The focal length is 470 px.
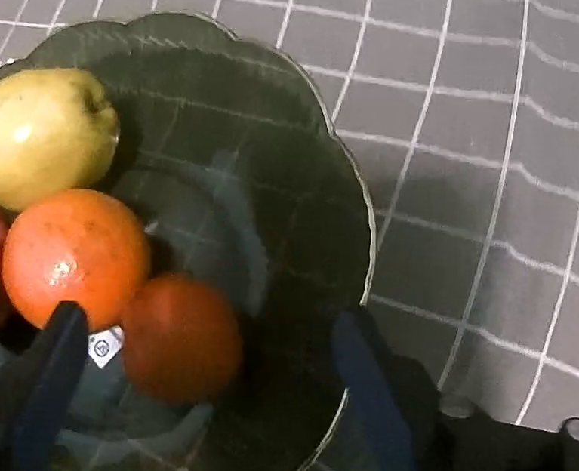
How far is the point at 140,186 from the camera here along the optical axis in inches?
8.44

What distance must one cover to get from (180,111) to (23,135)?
0.07 m

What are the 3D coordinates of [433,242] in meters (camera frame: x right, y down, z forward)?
(0.054, 0.003, 0.169)

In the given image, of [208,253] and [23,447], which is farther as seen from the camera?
[208,253]

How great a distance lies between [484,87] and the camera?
0.18 metres

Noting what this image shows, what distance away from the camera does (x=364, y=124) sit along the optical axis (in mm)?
200

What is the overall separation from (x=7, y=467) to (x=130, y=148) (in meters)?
0.18

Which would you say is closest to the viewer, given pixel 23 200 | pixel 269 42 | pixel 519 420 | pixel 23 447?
pixel 23 447

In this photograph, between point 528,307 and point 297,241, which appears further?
point 297,241

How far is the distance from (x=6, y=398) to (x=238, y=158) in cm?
14.4

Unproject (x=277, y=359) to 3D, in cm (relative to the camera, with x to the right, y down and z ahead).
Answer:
(-0.4, 4.8, 17.6)

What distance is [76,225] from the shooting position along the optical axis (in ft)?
0.52

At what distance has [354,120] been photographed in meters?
0.20

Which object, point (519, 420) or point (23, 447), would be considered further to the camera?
point (519, 420)

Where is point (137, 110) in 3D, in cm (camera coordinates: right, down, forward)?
(-7.4, -6.2, 21.5)

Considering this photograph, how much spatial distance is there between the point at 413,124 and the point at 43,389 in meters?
0.17

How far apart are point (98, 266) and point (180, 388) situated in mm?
53

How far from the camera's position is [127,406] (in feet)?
0.60

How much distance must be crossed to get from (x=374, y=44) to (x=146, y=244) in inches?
5.55

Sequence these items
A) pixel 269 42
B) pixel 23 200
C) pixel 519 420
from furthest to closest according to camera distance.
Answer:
pixel 269 42
pixel 23 200
pixel 519 420

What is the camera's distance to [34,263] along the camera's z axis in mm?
153

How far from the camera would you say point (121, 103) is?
0.21 m

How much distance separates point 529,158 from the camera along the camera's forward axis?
17.0cm
